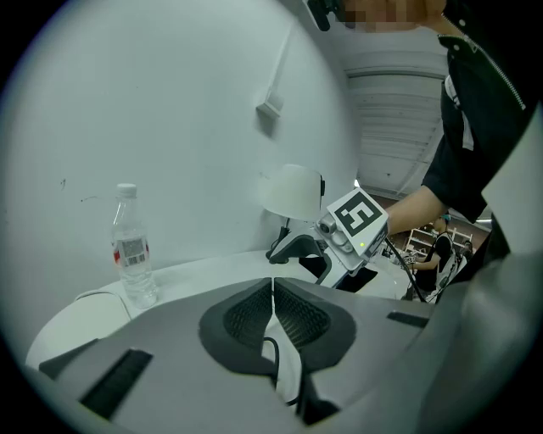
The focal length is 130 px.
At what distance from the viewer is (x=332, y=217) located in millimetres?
189

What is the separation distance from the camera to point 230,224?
17.03 inches

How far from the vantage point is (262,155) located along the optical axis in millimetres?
449

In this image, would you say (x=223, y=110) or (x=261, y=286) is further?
(x=223, y=110)

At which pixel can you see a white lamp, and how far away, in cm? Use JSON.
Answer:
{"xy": [292, 191], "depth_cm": 39.1}

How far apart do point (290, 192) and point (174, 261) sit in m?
0.41

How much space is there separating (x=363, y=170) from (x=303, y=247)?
15.352 feet

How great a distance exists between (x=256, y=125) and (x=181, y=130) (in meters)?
0.25

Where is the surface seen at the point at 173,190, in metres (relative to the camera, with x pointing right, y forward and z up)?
(-0.249, 0.278, 0.068)

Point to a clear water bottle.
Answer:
(131, 250)

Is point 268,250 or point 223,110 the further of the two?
point 268,250

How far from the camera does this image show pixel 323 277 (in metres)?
0.17

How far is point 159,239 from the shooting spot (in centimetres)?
27.6

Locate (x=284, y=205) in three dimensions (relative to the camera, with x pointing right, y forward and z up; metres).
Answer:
(0.042, 0.391, 0.035)

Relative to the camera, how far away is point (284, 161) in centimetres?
54.0

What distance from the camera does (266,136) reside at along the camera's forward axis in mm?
435

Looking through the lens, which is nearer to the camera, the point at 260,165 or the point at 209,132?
the point at 209,132

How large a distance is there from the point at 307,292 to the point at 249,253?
1.507 feet

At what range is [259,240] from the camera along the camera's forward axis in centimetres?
55.8
